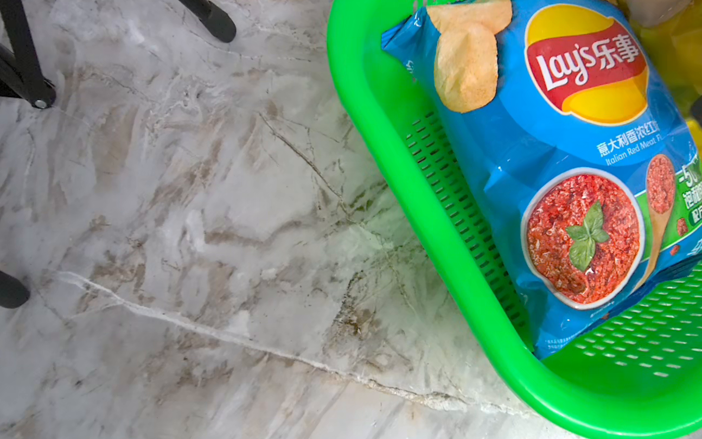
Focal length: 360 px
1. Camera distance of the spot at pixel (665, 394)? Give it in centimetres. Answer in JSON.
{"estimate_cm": 14.2}
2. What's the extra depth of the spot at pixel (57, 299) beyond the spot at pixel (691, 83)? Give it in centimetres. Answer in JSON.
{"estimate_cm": 5.0}
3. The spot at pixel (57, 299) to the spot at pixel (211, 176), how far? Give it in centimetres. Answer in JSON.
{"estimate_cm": 13.0}
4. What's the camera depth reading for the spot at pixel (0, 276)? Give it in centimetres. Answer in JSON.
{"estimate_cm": 24.4}
